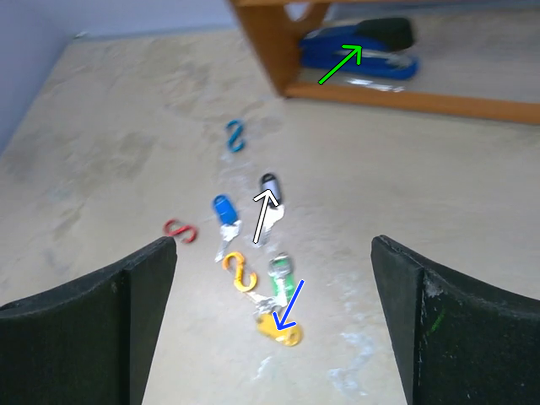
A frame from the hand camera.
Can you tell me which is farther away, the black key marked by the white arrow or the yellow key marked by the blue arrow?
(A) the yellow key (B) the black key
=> (B)
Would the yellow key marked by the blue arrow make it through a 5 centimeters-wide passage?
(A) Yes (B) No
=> (A)
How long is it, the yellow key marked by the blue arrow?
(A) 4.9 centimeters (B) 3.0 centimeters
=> (A)
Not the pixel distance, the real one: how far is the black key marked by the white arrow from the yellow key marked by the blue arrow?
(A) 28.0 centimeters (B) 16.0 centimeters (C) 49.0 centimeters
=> (B)
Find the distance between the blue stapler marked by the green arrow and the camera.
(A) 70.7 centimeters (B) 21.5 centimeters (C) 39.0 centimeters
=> (C)
